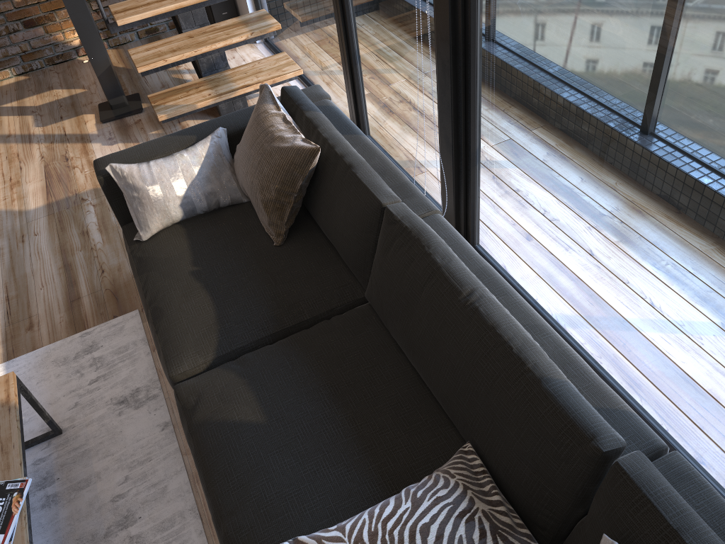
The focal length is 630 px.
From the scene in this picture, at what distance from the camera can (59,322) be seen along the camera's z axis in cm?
269

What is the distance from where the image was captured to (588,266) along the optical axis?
196 centimetres

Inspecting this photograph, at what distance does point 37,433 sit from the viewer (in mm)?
2275

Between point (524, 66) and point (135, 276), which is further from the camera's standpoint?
point (135, 276)

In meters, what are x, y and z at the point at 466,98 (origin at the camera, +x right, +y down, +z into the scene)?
(0.37, -0.64, 2.21)

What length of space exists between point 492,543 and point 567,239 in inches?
41.2

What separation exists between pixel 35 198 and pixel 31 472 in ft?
5.84

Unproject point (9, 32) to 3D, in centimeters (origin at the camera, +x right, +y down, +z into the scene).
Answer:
(-248, -175, 442)

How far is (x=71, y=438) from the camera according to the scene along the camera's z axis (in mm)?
2244

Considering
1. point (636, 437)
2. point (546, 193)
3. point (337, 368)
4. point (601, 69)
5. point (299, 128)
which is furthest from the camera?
point (299, 128)

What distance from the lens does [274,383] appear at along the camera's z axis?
1841 millimetres

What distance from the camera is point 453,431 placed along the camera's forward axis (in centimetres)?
167

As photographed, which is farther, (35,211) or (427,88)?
(35,211)

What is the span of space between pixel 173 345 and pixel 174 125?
7.15ft

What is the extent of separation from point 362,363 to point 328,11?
2033mm

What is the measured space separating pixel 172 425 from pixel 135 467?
7.3 inches

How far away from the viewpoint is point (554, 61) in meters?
1.73

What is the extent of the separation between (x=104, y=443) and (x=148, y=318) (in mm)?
470

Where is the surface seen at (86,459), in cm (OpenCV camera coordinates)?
(-95, 61, 217)

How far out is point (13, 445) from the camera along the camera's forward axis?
1823 millimetres

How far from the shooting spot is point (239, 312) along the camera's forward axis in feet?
6.81

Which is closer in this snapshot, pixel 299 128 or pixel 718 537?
pixel 718 537

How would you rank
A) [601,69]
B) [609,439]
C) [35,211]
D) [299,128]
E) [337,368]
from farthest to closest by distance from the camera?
1. [35,211]
2. [299,128]
3. [337,368]
4. [601,69]
5. [609,439]
